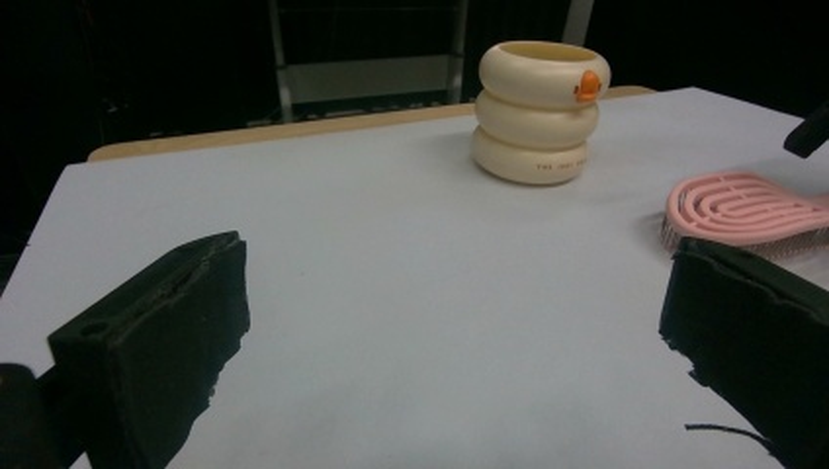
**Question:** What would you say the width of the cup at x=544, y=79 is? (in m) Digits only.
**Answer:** 0.098

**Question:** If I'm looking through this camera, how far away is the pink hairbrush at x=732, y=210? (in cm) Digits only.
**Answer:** 27.6

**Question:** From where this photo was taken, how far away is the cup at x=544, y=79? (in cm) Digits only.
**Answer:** 30.7

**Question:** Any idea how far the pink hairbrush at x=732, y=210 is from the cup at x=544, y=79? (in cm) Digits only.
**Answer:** 15.3

